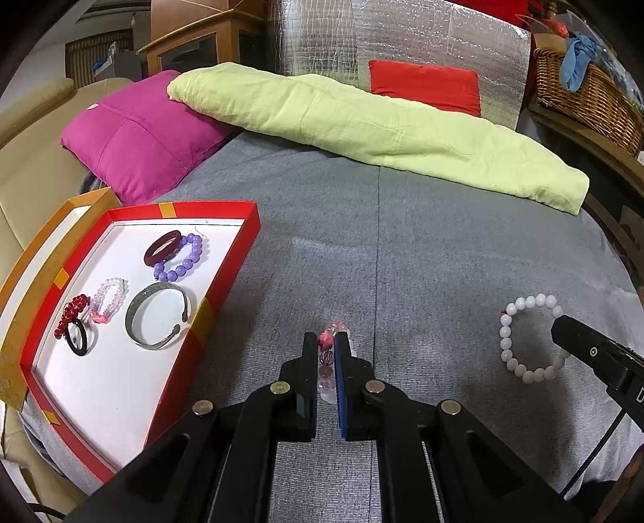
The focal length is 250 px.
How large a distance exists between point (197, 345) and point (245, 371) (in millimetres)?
37

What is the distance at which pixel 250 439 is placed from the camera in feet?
0.183

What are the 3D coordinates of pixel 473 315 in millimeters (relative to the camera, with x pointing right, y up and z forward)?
(125, -32, 175)

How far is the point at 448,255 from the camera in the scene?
8.89 inches

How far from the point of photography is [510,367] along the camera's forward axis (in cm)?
13.8

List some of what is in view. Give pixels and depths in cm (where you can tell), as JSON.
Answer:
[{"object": "white bead bracelet", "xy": [519, 334]}, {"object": "silver cuff", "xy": [157, 314], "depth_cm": 17.3}, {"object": "light green blanket", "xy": [382, 129], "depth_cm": 32.8}, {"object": "magenta pillow", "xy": [137, 133], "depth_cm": 28.7}, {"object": "dark red ring", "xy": [163, 248]}, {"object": "small pale pink bead bracelet", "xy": [107, 300]}]

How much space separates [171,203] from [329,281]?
7.97 inches

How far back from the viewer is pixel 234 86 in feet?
0.990

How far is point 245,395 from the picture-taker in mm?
139

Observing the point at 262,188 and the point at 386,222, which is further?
the point at 262,188

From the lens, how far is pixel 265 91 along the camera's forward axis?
0.314 metres

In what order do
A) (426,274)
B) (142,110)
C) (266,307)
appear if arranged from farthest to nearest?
(142,110) > (426,274) > (266,307)

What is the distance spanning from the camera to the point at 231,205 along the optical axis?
230 millimetres

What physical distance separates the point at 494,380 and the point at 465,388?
0.089ft

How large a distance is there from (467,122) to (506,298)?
0.382 m

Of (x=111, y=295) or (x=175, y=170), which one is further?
(x=175, y=170)

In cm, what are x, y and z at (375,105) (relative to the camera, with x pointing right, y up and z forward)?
(8.9, 28.4, 33.3)

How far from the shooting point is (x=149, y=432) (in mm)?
91
